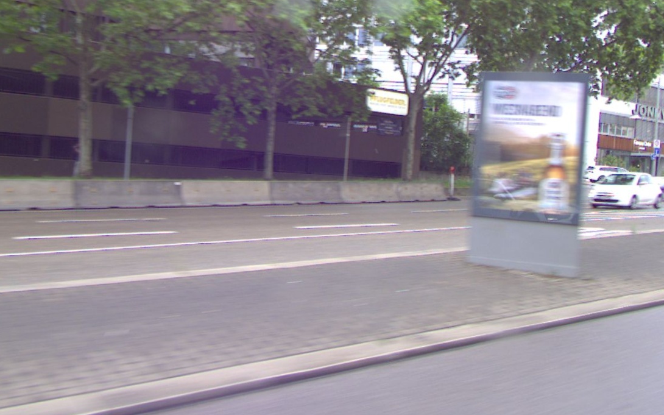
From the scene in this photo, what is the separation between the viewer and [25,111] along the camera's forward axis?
24021 mm

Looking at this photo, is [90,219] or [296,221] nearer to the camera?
[90,219]

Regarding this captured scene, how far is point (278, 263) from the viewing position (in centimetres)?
713

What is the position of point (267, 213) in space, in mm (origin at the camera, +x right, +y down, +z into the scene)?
(-1678, 148, 15379)

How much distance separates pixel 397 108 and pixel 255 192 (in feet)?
60.7

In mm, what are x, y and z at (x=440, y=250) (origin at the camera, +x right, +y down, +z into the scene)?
(1530, 589, 9011)

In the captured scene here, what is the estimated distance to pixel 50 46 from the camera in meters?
20.8

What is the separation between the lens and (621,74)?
38388 mm

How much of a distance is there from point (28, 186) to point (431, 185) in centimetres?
1788

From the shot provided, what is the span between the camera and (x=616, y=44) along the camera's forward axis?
36.7 m

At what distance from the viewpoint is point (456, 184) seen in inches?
1217

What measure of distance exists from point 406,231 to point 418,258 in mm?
3899

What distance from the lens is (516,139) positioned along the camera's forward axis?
8602 millimetres

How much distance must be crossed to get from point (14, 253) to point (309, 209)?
9.95 metres

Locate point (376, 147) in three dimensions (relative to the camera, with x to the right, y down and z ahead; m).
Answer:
(2.60, -3.50, 36.66)

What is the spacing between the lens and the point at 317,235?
11.0 m

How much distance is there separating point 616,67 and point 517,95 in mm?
31651

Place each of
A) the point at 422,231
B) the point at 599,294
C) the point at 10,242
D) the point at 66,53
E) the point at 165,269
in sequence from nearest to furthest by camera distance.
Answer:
the point at 165,269
the point at 599,294
the point at 10,242
the point at 422,231
the point at 66,53

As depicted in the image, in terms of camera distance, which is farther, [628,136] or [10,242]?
[628,136]

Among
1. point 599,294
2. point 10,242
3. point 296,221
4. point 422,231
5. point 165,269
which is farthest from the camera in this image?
point 296,221

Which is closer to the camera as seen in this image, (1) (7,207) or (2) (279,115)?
(1) (7,207)

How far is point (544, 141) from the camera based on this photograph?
8.52 m

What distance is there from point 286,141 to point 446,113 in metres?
13.0
